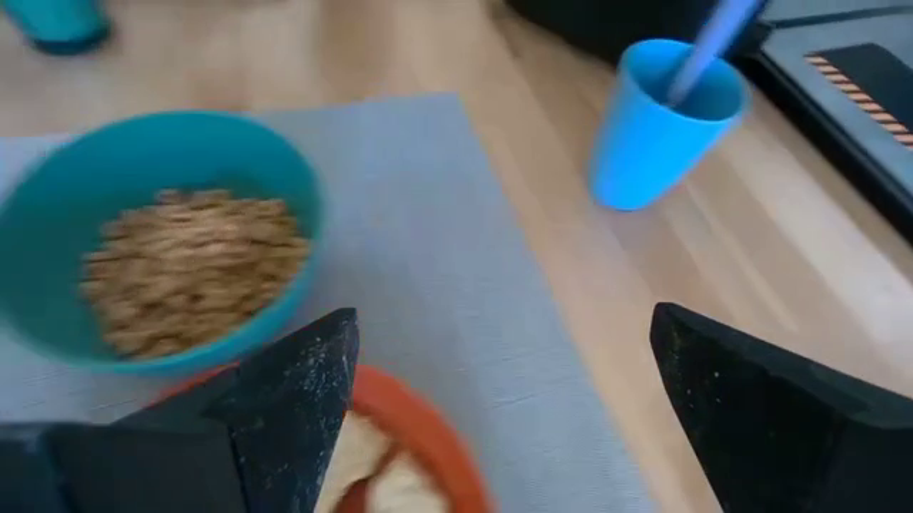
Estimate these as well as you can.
The bowl at (194, 150) lies roughly 25.3 centimeters from the fingertips.
